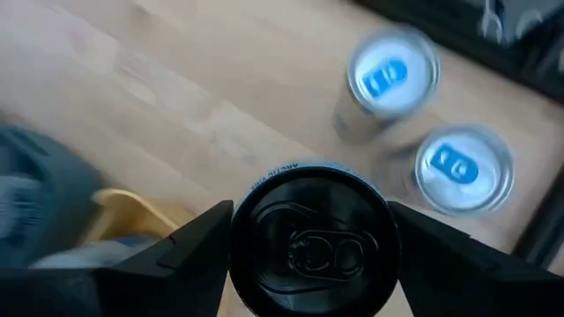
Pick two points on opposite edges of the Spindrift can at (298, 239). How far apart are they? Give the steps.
True size ≈ 5.3 cm
Endpoints: (231, 239), (398, 239)
Apparent size = 398 - 231 = 167 px
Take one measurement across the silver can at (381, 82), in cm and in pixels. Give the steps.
True size ≈ 5.0 cm
Endpoints: (358, 46), (403, 117)
Apparent size = √((403 - 358)² + (117 - 46)²) = 84 px
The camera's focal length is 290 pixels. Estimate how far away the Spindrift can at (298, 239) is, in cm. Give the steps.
Distance from the camera = focal length × true size / apparent size = 290 × 5.3 / 167 = 9.2 cm
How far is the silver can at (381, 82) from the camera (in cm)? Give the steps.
Distance from the camera = focal length × true size / apparent size = 290 × 5.0 / 84 = 17.3 cm
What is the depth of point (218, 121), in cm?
31.2
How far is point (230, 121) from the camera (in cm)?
31.1
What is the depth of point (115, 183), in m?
0.323
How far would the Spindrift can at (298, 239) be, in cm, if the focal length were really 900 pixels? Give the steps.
Distance from the camera = focal length × true size / apparent size = 900 × 5.3 / 167 = 28.6 cm
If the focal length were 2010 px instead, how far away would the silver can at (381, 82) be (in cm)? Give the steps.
Distance from the camera = focal length × true size / apparent size = 2010 × 5.0 / 84 = 119.6 cm
